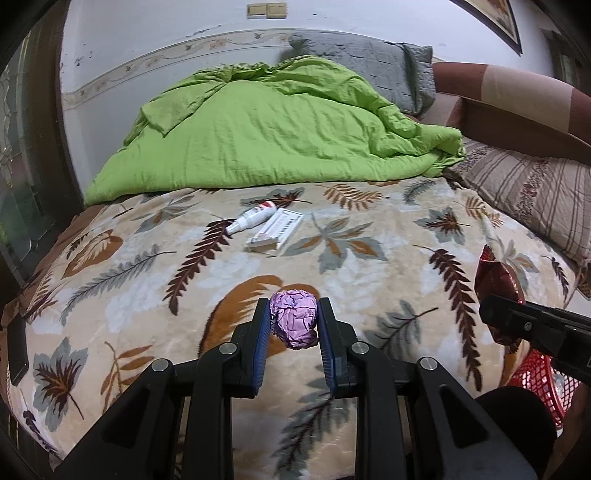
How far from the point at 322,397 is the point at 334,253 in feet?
0.70

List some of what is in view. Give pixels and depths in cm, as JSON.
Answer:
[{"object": "leaf-print blanket", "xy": [369, 266], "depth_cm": 30.6}, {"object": "crumpled purple foil ball", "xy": [294, 323], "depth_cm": 10.5}, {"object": "white tube", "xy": [252, 219], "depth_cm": 38.7}]

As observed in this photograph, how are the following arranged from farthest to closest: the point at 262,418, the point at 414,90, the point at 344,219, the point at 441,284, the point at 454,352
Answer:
the point at 414,90 → the point at 344,219 → the point at 441,284 → the point at 454,352 → the point at 262,418

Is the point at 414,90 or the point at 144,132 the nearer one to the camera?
the point at 144,132

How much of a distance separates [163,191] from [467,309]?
703 mm

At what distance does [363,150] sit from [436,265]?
49.3 cm

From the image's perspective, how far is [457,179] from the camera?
1.905ft

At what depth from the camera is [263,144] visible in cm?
58.4

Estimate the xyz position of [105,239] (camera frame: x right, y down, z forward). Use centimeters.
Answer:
(-39.6, -1.3, 35.5)

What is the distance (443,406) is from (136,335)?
0.28 metres

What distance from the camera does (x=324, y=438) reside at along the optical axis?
136mm

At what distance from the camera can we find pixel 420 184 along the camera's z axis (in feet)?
1.90

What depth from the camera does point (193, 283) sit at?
0.28 meters

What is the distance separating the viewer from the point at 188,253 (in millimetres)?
331

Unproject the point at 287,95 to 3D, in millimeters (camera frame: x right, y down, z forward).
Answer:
(-27, -532, 679)

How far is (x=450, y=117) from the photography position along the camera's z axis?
2.285ft

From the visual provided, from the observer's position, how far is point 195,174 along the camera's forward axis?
0.53 meters

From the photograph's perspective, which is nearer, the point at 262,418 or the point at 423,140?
the point at 262,418
